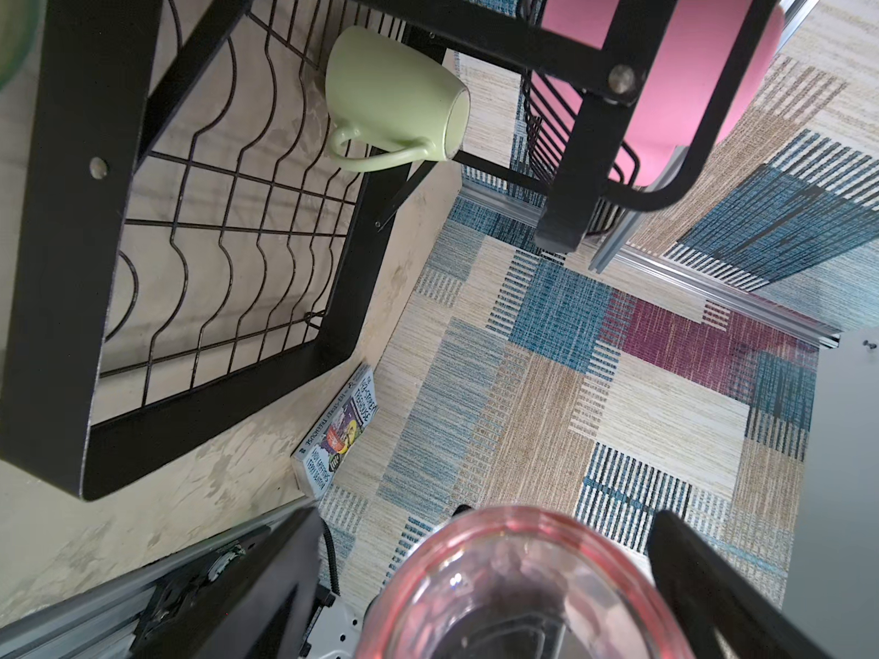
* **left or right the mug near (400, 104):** left
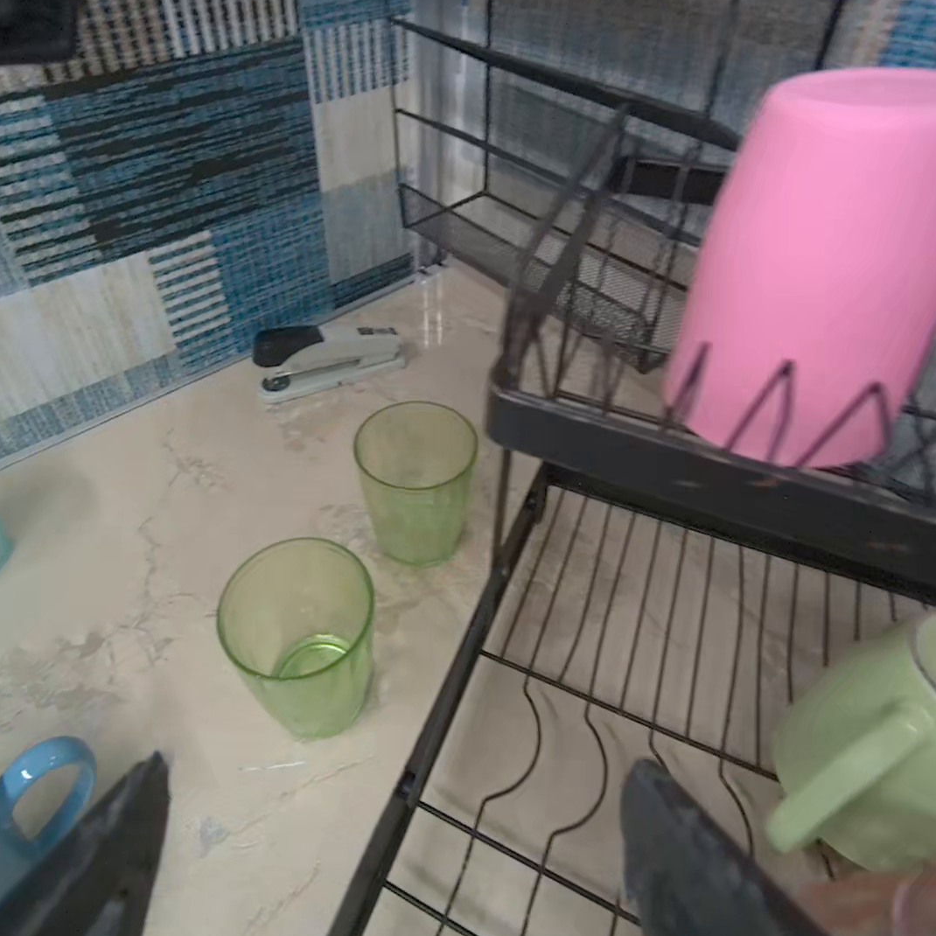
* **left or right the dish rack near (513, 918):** right
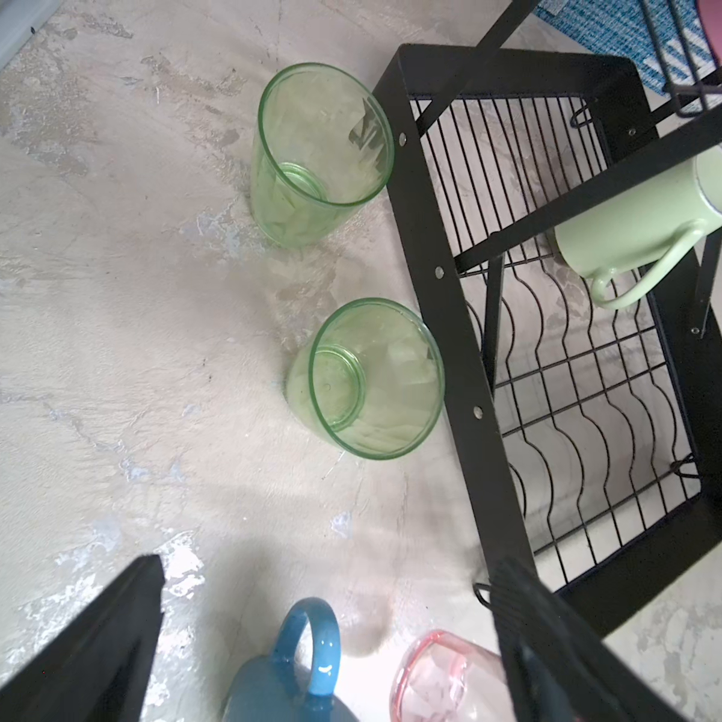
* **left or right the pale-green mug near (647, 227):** right
